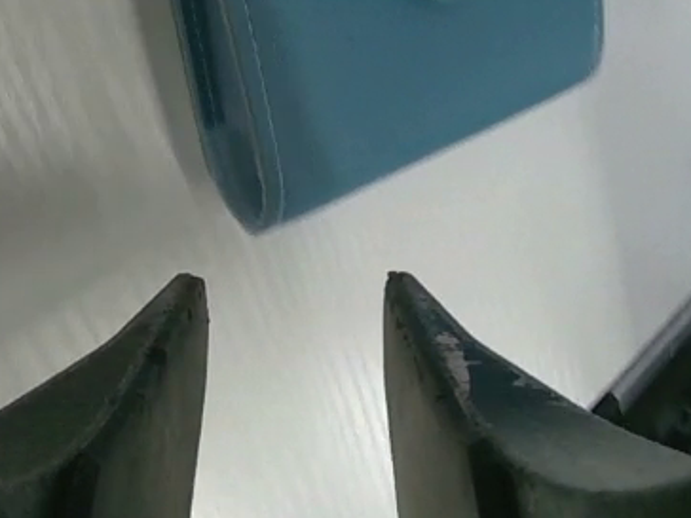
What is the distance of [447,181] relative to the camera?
215mm

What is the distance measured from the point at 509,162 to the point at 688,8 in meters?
0.099

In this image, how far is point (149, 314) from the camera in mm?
122

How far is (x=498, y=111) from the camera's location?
7.31 inches

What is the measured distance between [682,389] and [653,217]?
0.221 feet

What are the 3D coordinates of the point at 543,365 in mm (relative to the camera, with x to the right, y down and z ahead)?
(62, 33, 264)

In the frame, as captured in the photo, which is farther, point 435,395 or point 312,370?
point 312,370

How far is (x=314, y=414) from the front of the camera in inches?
8.00

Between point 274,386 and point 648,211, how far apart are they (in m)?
0.158

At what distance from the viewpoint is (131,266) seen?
161 mm

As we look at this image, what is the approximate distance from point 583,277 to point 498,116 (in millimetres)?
99

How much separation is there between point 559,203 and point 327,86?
0.119 m

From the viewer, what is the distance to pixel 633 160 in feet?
0.891

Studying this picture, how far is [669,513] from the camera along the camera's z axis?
38 millimetres

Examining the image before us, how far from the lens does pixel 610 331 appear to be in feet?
0.938

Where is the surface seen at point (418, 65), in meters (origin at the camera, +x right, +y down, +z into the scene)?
(0.015, -0.040, 0.166)

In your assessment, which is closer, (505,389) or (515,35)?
(505,389)

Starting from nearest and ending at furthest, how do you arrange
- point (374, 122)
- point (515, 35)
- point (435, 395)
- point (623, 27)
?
point (435, 395), point (374, 122), point (515, 35), point (623, 27)

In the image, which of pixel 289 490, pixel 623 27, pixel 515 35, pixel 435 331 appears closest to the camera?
pixel 435 331

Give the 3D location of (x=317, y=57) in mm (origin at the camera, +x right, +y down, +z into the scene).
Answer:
(-5, -37, 149)

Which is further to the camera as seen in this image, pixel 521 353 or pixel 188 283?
pixel 521 353

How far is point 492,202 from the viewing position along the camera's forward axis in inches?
9.04

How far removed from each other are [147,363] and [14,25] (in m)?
0.071
